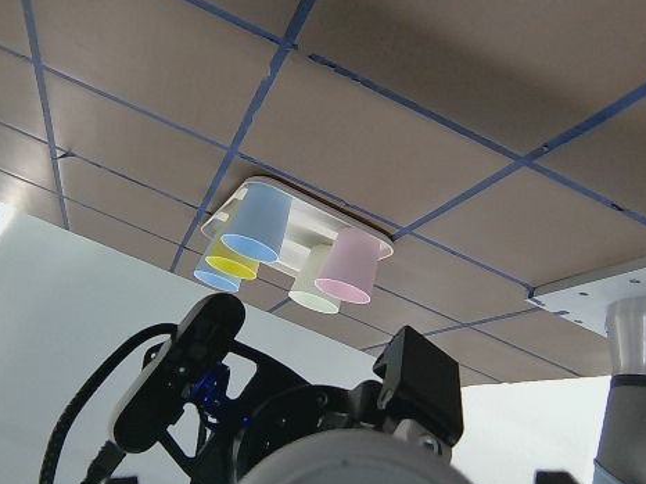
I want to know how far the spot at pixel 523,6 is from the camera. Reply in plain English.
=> Roughly 0.438 meters from the viewpoint.
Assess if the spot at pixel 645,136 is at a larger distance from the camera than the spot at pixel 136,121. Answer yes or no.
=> no
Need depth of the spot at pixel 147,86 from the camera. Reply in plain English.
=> The spot at pixel 147,86 sits about 0.687 meters away.
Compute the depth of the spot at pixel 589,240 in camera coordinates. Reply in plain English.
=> Roughly 0.696 meters.
